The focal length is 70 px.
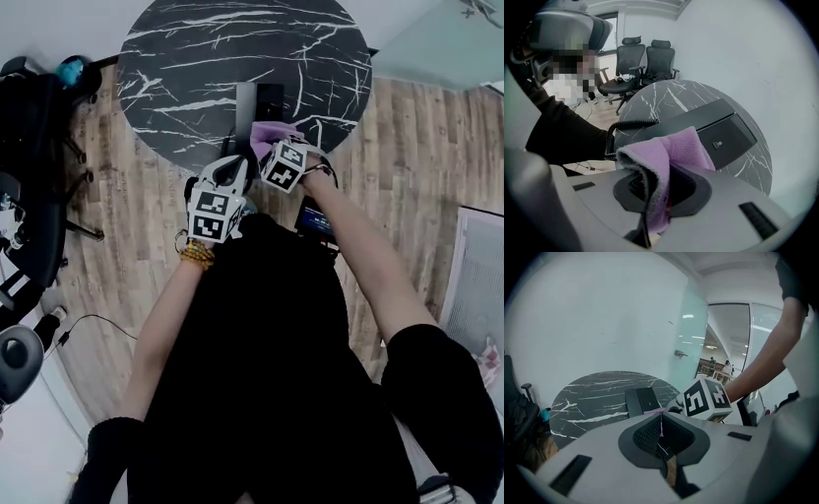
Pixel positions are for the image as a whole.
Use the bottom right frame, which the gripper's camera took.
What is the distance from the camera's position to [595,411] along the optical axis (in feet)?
0.77

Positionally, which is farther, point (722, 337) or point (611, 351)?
point (722, 337)

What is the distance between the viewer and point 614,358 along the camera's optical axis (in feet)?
2.19

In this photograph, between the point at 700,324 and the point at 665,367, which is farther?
the point at 700,324

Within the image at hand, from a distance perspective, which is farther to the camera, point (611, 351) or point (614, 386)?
point (611, 351)

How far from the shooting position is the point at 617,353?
2.204ft

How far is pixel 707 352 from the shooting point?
13.962 ft

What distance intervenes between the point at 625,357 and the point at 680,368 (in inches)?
36.30

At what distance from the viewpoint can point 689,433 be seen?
5.9 centimetres

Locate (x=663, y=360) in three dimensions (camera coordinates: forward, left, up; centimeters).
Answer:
(102.4, -2.9, 21.9)

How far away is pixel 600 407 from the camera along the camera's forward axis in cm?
25.9

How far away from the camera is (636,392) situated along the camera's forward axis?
0.920 ft

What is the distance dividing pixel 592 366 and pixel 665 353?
2.869 ft

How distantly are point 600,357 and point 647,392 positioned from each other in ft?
2.14

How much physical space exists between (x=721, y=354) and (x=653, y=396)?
5.27 m

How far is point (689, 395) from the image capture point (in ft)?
0.43

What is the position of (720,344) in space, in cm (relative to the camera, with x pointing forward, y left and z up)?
(307.2, -306.0, 165.1)
